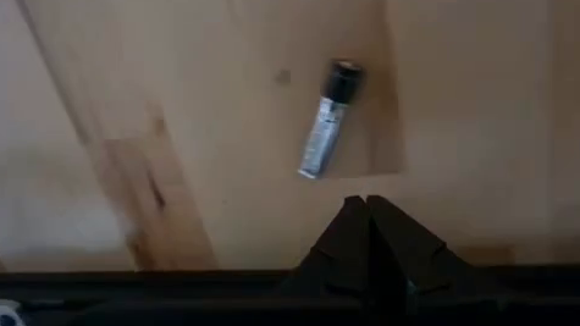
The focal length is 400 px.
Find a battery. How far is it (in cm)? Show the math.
Location: (329, 119)
Opposite edges: (313, 178), (350, 62)
Size in pixels = √((350 − 313)² + (178 − 62)²) = 122 px
Physical size ≈ 4.5 cm
Depth = focal length × physical size ÷ size in pixels = 400 × 4.5 ÷ 122 = 14.8 cm
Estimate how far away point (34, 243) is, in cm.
20.0
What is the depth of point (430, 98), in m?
0.132
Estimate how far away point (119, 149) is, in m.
0.166
